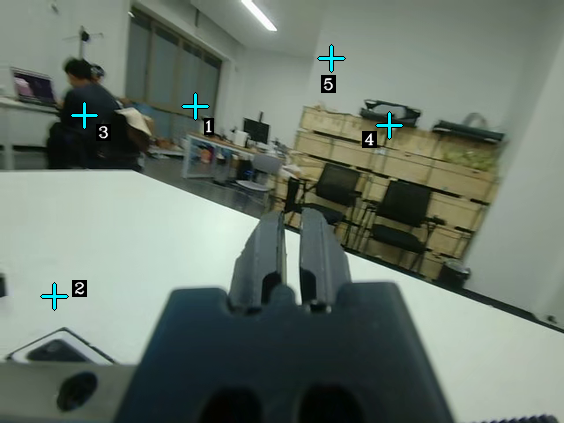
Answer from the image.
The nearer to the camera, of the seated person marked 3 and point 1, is the seated person marked 3.
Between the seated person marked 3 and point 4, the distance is 270 centimetres.
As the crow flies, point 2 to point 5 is 348 centimetres.
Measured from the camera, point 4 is 273 centimetres away.
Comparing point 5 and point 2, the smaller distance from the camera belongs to point 2.
